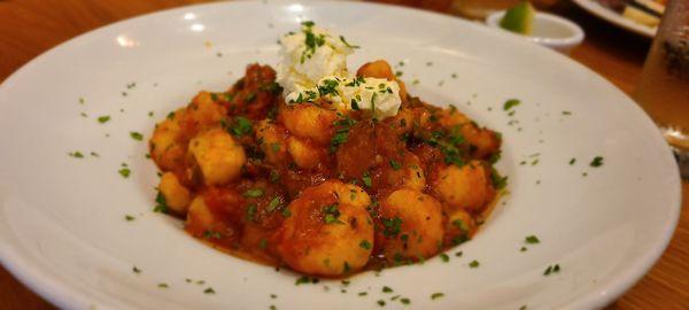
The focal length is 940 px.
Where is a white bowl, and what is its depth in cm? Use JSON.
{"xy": [548, 31], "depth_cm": 60.9}
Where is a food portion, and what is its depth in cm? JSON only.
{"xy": [325, 163], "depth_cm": 42.5}
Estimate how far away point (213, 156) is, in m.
0.42
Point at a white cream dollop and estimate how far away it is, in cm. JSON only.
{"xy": [331, 75], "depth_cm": 45.0}
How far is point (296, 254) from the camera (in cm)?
37.9
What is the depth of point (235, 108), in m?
0.47
